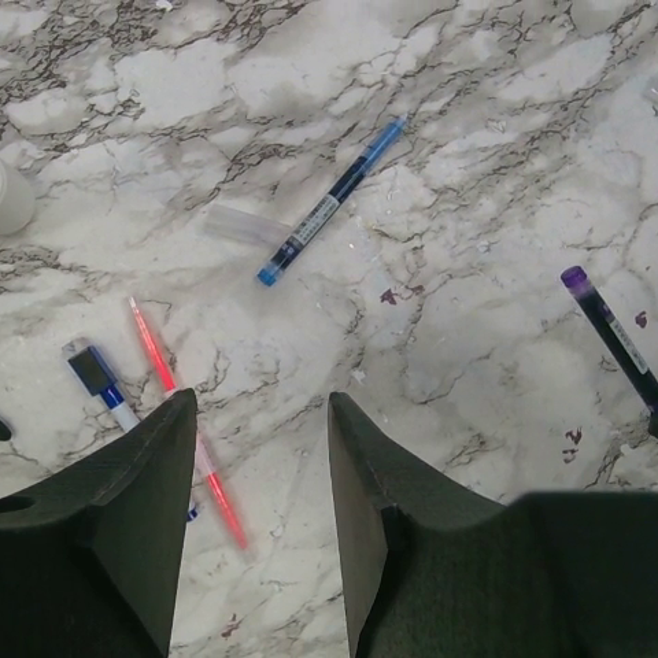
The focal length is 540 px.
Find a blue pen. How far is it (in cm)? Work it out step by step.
Position in the image: (296, 243)
Endpoints: (262, 282), (403, 118)
Apparent size = sqrt((403 - 262)^2 + (282 - 118)^2) = 216 px
Actual size: about 11.8 cm
Distance = focal length * actual size / apparent size = 540 * 11.8 / 216 = 29.5 cm
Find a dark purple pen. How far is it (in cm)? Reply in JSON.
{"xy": [576, 280], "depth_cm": 22.9}
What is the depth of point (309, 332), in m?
0.292
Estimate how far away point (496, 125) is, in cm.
30.1
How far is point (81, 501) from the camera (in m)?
0.076
